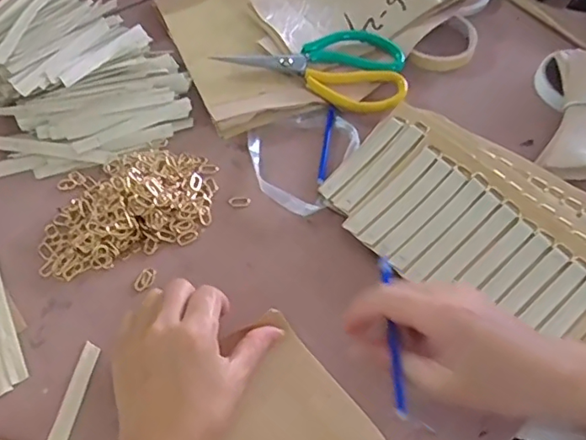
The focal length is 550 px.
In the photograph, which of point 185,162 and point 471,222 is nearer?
point 471,222

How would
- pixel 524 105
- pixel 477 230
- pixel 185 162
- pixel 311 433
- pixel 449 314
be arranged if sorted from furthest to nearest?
pixel 524 105 > pixel 185 162 > pixel 477 230 > pixel 311 433 > pixel 449 314

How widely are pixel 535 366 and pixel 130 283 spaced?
0.292 m

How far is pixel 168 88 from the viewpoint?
0.526 meters

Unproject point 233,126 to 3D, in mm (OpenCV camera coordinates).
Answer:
(-57, -89, 518)

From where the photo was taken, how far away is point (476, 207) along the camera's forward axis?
1.485ft

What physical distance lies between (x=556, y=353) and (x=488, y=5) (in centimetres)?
46.1

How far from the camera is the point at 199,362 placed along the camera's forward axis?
0.335 metres

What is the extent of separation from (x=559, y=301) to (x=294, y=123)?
27.0cm

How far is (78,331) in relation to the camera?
16.15 inches

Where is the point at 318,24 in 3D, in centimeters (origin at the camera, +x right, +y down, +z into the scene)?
(2.7, -21.0, 59.4)

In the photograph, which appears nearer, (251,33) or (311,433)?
(311,433)

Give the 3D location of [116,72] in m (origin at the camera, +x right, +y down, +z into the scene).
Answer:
(-0.168, -0.140, 0.512)

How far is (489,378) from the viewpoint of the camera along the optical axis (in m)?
0.324

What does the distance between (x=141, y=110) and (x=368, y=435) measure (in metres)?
0.347

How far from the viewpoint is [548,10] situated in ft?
2.085

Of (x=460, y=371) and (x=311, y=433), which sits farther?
(x=311, y=433)

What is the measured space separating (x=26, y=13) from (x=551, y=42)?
540 mm

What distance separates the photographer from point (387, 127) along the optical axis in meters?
0.502

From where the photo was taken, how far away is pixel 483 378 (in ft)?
1.060

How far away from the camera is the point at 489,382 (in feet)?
1.063

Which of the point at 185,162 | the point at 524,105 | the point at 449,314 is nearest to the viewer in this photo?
the point at 449,314

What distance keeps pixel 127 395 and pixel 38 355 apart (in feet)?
0.352
